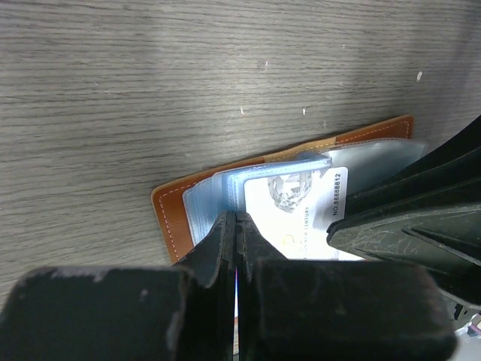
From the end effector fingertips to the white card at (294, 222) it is 3.3 cm.
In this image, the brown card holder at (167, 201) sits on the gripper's left.
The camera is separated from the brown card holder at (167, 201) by 13.8 cm.
